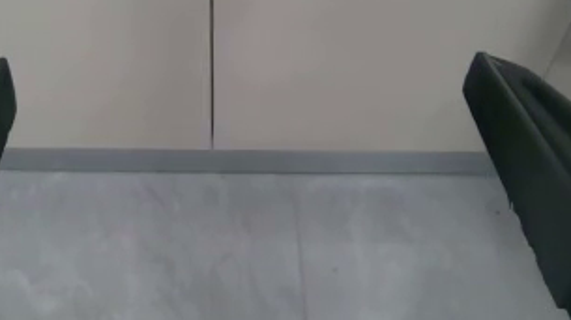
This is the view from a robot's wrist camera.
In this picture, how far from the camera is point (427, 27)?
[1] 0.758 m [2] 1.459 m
[1]

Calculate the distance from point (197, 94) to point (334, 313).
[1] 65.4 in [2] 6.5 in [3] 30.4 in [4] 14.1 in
[4]

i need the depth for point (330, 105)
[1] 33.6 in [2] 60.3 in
[1]

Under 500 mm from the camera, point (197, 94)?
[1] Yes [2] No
[2]

